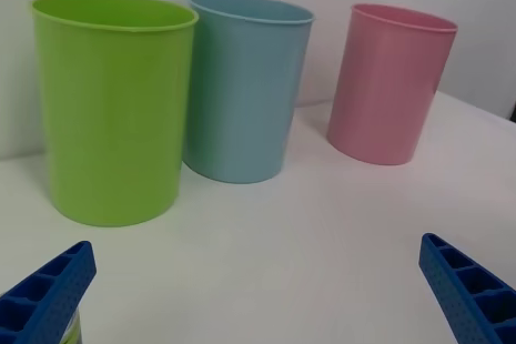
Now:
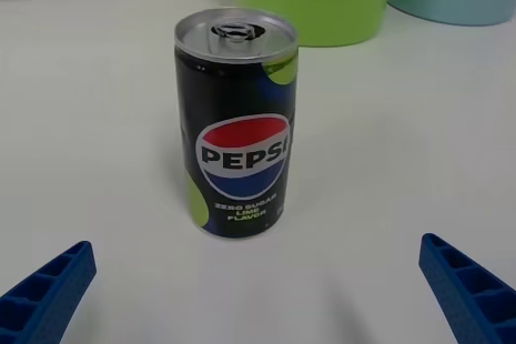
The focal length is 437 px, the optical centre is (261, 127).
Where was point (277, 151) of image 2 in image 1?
out of view
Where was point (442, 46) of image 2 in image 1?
[225, 208]
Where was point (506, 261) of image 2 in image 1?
out of view
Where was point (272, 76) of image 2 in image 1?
out of view
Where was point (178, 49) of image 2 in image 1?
out of view
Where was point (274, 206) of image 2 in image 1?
out of view
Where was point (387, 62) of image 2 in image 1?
[181, 234]
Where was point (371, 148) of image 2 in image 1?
[160, 335]
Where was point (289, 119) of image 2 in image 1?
out of view
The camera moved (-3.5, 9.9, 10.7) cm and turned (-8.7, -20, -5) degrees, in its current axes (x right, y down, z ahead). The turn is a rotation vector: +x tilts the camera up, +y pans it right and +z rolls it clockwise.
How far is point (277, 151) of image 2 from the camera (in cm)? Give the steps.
Same point in image 1: out of view, so can't triangulate
Estimated depth ≈ 19.8 cm
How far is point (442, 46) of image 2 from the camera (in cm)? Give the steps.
Same point in image 1: (225, 208)
Lens distortion: small
With the camera's turn undone = (225, 208) rotated by (8.7, 20, 5) degrees = (376, 145)
Disparity in y = 145 - 46 = 99 px
Pixels from centre = 145 - 127 = 18 px
Depth = (focal length × move down - pixels from centre × move ahead) / disparity = (437 × 9.9 - 18 × 10.7) / 99 = (4326.3 - 192.6) / 99 = 4133.7 / 99 = 41.8 cm
